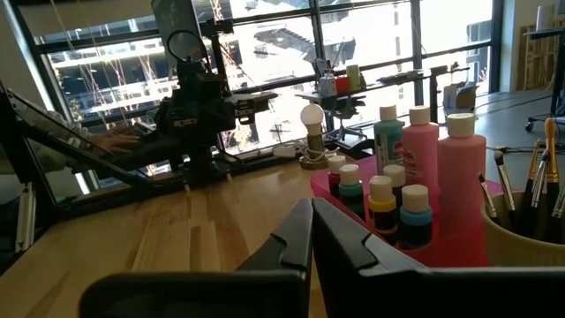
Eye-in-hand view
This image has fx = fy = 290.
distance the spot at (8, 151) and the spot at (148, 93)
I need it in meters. 3.01 metres.
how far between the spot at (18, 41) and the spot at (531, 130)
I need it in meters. 5.19 metres.
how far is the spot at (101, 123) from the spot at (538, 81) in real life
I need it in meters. 6.19 metres.
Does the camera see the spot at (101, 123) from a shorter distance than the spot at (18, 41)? Nope.
